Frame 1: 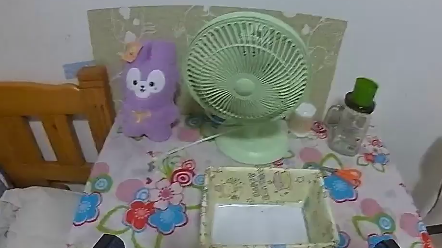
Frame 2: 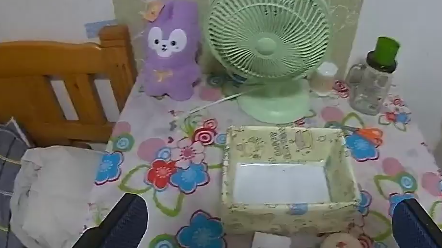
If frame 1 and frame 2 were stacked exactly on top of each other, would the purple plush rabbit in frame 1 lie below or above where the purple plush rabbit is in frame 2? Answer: below
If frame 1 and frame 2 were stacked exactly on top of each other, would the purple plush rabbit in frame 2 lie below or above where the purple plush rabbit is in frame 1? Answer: above
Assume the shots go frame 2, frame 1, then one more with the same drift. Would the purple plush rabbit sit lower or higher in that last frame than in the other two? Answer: lower
